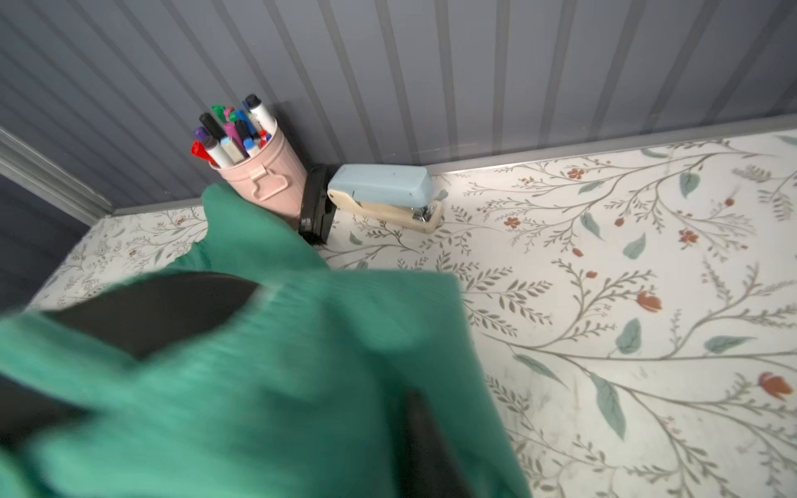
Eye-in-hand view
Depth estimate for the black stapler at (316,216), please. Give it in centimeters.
35.2 centimeters.
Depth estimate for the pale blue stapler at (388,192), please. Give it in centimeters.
30.8 centimeters.
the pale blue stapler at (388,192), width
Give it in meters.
0.069 meters.
